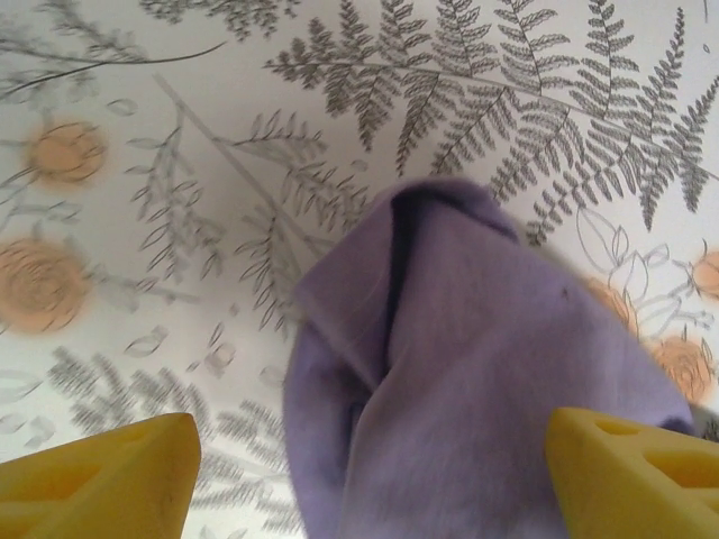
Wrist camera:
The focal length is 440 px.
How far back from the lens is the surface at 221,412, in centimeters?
Roughly 13.4 centimeters.

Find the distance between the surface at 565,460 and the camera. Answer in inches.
Roughly 3.4 inches.

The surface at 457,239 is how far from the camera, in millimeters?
Roughly 116 millimeters.

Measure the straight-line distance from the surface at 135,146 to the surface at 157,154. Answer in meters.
Roughly 0.007 meters.

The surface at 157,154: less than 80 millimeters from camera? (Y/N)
N.

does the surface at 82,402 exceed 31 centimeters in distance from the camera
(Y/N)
N.

